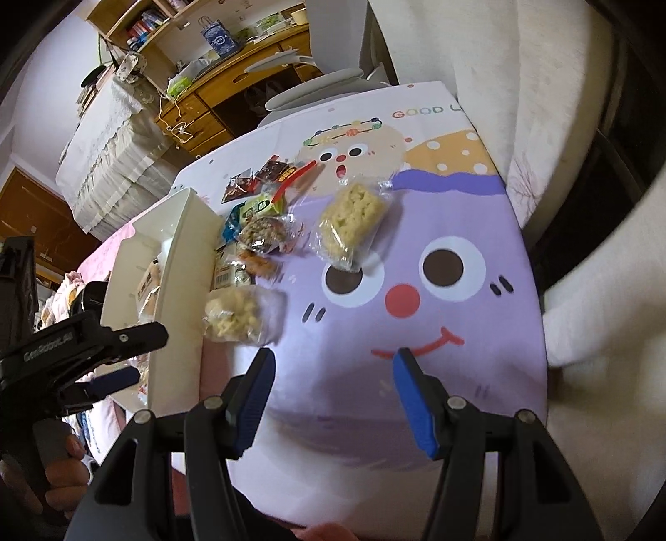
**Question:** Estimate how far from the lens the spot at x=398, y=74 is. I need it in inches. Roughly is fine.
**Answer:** 17

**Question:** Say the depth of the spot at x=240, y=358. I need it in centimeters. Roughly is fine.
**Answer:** 28

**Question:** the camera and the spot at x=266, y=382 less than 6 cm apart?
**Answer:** no

